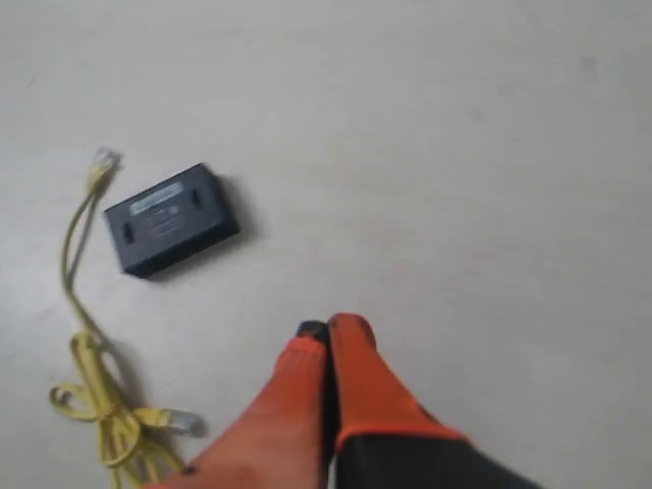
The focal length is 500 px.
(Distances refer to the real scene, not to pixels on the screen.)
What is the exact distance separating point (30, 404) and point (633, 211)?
413mm

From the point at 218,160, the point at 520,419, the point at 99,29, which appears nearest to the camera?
the point at 520,419

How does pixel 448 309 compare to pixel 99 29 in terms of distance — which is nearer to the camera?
pixel 448 309

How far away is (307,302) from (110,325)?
143 millimetres

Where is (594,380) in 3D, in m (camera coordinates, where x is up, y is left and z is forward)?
(-0.086, -0.149, 0.279)

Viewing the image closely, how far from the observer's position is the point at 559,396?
281mm

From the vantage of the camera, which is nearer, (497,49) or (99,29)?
(497,49)

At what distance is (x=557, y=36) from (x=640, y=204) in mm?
131

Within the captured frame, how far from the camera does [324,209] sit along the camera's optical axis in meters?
0.349

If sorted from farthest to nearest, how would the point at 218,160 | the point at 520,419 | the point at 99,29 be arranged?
the point at 99,29 > the point at 218,160 > the point at 520,419

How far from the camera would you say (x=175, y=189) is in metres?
0.354

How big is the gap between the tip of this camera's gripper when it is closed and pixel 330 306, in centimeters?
20.7

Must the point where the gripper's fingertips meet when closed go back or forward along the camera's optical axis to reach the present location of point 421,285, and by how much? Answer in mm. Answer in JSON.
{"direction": "forward", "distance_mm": 197}

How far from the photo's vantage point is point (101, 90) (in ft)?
1.417

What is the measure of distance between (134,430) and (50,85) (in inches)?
12.20

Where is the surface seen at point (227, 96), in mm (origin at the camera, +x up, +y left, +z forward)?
(102, 77, 400)

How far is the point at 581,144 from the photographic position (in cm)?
32.4

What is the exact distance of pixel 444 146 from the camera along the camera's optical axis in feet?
1.131

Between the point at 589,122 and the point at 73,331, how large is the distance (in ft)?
1.243

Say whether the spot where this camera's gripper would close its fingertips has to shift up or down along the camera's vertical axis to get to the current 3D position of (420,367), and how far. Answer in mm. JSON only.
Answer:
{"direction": "down", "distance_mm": 52}

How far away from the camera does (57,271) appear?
1.250ft

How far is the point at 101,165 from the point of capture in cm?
40.5

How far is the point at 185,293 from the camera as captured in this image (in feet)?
1.152

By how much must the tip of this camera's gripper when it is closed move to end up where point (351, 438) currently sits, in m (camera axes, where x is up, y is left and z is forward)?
(0.004, -0.002, -0.050)

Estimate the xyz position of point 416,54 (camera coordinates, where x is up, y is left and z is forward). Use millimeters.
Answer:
(126, -68, 374)

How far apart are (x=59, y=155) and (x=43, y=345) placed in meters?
0.155
